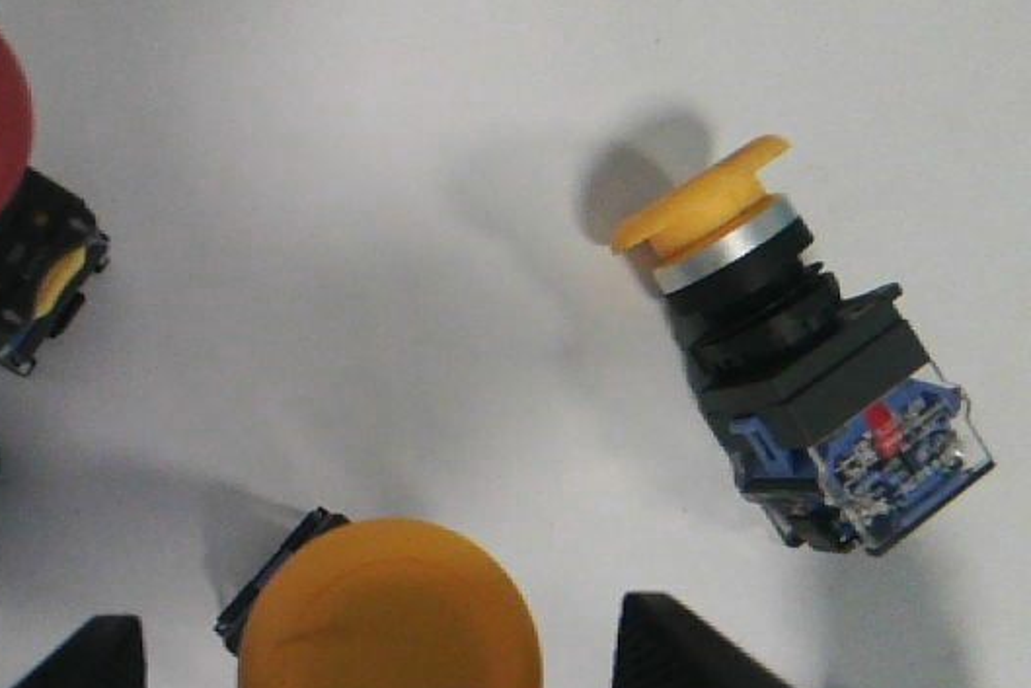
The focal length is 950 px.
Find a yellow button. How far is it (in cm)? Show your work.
Position in the image: (388, 655)
Edges: (240, 677), (540, 677)
Size in pixels = 540 - 240 = 300 px
Real size: about 3.8 cm
Distance from the camera = focal length * real size / size in pixels = 950 * 3.8 / 300 = 12.0 cm
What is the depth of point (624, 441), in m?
0.210
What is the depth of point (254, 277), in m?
0.202
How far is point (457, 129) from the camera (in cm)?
21.2
